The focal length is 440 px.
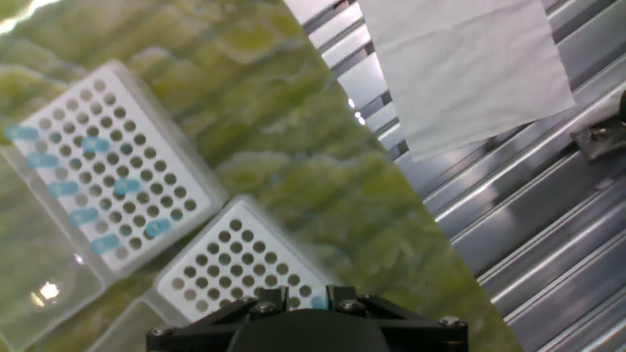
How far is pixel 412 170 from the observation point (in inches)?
13.88

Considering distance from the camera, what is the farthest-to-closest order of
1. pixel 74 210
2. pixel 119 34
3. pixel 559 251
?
pixel 559 251
pixel 119 34
pixel 74 210

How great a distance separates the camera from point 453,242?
13.99 inches

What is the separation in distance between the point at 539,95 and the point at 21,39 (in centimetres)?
40.4

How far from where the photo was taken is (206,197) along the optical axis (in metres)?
0.293

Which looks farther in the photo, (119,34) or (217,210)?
(119,34)

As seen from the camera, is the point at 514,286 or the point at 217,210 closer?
the point at 217,210

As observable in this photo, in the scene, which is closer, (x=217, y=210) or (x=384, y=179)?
(x=217, y=210)

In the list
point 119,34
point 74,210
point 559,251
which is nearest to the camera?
point 74,210

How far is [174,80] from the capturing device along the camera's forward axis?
0.340m

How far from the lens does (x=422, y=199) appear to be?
353 mm

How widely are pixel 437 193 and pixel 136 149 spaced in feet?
0.742

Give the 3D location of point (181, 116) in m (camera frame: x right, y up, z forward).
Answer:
(-0.104, 0.043, 0.342)

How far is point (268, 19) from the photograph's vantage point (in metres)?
0.343

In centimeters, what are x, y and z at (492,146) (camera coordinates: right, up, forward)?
(14.2, 2.1, 35.6)

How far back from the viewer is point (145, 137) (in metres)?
0.293

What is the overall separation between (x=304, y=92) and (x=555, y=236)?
0.233 meters

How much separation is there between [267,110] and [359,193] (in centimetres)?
9.7

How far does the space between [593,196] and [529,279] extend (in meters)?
0.085

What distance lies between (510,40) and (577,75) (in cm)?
6.2

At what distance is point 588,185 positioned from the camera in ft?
1.181

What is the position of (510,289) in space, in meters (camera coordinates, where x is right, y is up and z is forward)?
(0.156, -0.095, 0.358)

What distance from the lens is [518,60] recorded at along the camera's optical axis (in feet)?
1.164
